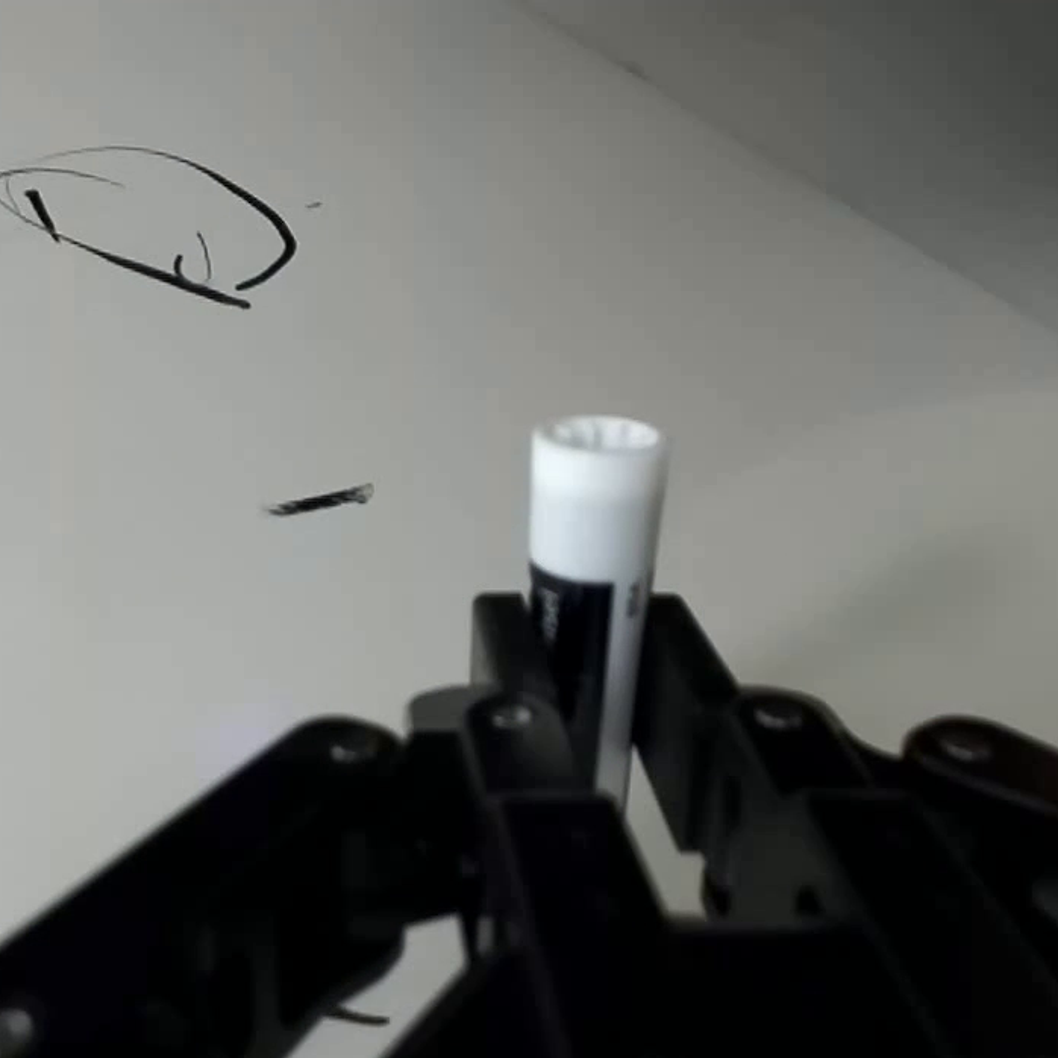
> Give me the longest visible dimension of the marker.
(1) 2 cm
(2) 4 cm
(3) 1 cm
(2)
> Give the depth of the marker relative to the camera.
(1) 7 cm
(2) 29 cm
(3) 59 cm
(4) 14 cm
(4)
